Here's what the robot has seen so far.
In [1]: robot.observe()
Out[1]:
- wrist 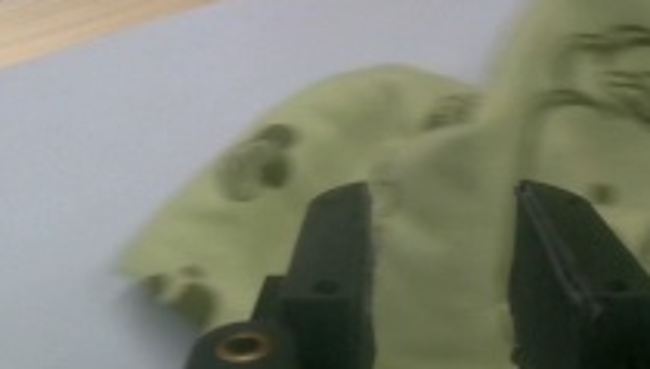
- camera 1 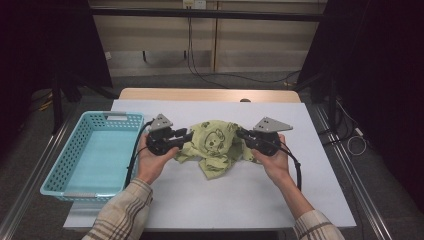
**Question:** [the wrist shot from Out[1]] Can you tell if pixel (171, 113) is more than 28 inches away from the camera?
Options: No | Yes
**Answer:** No

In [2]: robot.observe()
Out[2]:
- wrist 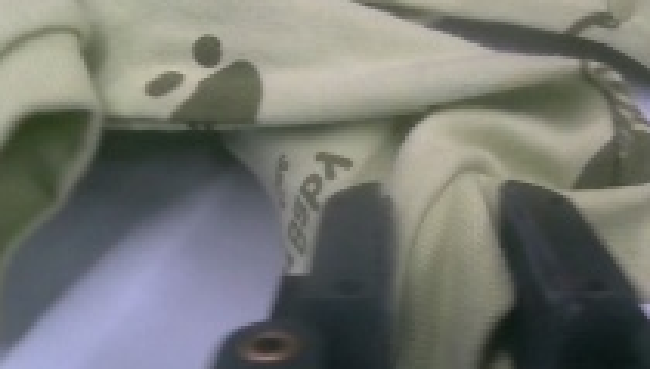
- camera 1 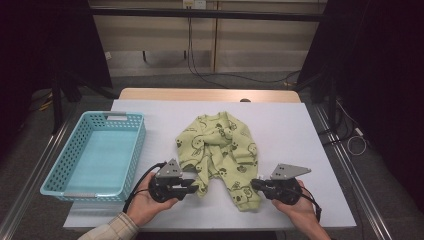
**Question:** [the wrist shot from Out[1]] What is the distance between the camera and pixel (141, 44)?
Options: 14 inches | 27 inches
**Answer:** 14 inches

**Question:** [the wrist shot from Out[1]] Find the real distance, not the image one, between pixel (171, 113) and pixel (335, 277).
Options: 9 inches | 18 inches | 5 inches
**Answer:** 9 inches

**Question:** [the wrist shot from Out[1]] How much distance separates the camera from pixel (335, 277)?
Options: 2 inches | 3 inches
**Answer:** 3 inches

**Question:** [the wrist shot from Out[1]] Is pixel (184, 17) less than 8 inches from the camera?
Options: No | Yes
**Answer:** No

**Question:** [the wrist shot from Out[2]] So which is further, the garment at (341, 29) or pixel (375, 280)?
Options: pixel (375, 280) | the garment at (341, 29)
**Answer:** the garment at (341, 29)

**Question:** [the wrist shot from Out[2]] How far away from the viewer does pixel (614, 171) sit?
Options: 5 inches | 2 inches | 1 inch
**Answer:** 5 inches

